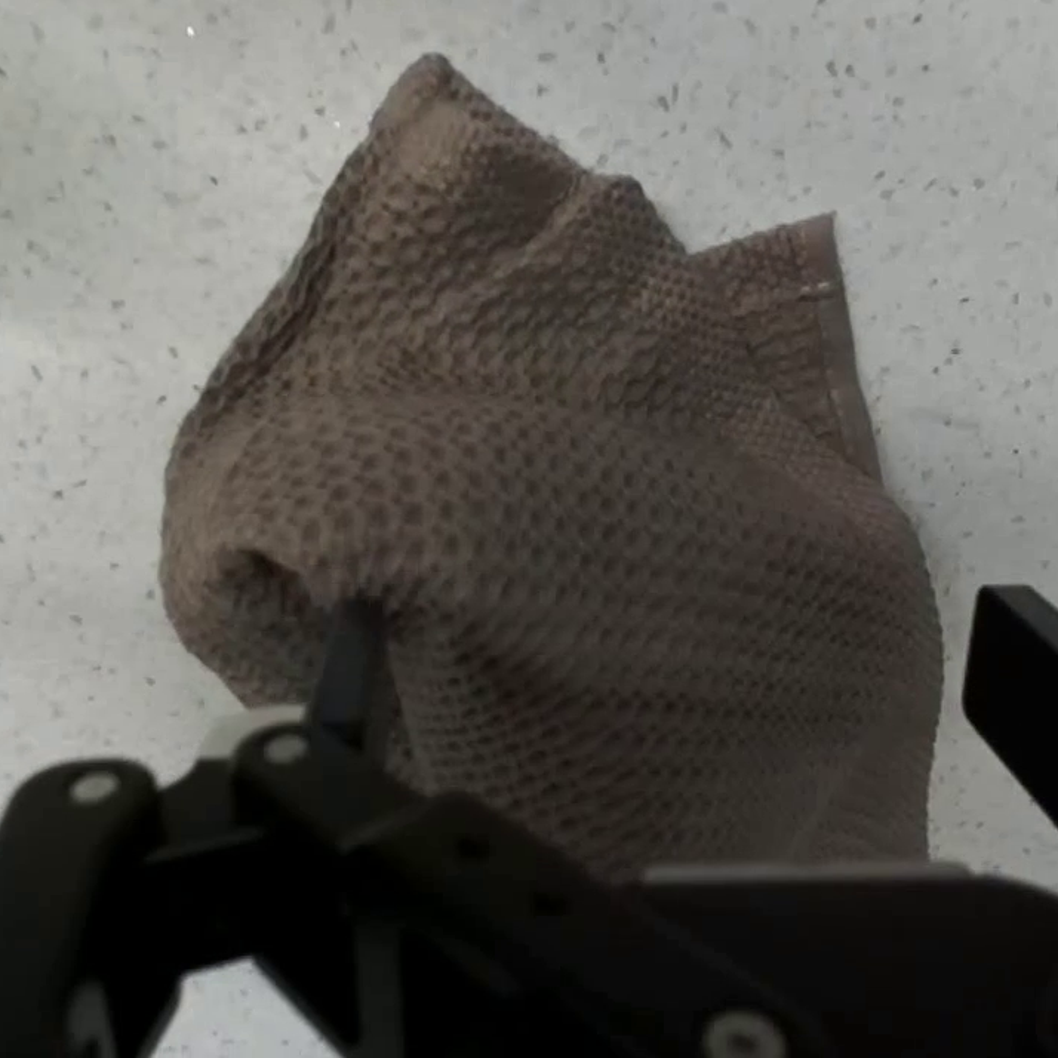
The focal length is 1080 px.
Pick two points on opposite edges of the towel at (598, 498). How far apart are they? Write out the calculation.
Actual span ~ 17.4 cm
Edge pixels: (229, 347), (940, 639)
Span in pixels = sqrt((940 - 229)**2 + (639 - 347)**2) = 769 px
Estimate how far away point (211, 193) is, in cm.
23.5
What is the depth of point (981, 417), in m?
0.256
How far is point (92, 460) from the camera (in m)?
0.259
